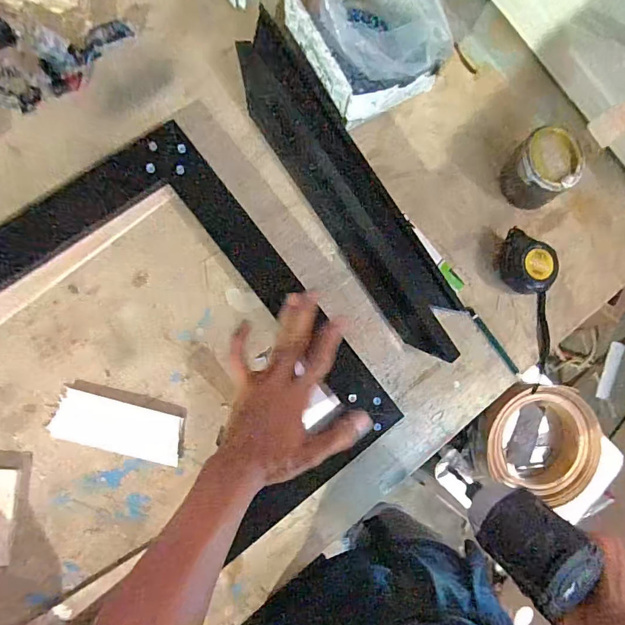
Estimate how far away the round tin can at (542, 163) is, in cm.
50.9
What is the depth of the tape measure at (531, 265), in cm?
50.8
